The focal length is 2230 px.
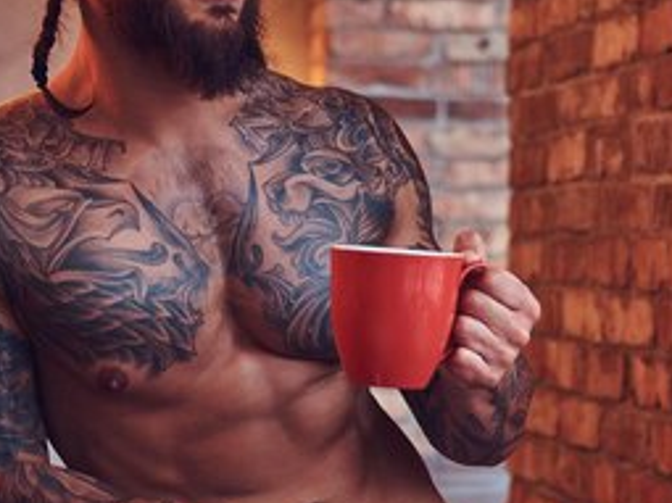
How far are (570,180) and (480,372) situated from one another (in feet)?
4.75

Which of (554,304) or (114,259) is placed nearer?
(114,259)

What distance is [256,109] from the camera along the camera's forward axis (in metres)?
2.33

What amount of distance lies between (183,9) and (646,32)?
3.06ft

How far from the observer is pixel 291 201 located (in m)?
2.27

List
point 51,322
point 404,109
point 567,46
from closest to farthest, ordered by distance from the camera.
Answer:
point 51,322 < point 567,46 < point 404,109

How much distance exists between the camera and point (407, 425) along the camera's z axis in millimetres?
5734

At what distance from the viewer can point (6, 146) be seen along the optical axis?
219 centimetres

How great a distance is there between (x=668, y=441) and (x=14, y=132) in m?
1.07

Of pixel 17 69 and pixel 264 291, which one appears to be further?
pixel 17 69

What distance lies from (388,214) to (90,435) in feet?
1.26

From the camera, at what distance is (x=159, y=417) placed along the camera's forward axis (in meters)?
2.21

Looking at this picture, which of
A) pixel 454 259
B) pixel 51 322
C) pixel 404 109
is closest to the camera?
pixel 454 259

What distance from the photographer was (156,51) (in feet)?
7.32

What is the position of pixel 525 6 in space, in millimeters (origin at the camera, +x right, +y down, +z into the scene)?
(307, -398, 3598)

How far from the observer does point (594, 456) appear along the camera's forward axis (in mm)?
3241

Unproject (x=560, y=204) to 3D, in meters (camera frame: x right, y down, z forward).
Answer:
(0.34, -0.07, 3.41)

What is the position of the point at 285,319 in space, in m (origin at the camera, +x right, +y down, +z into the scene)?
(-0.05, 0.07, 2.22)

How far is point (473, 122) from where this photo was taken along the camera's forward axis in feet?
19.2

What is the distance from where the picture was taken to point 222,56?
2.22 m

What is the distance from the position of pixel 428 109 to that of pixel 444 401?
3616 mm

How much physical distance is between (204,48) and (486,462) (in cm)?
50

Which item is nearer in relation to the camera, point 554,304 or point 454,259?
point 454,259
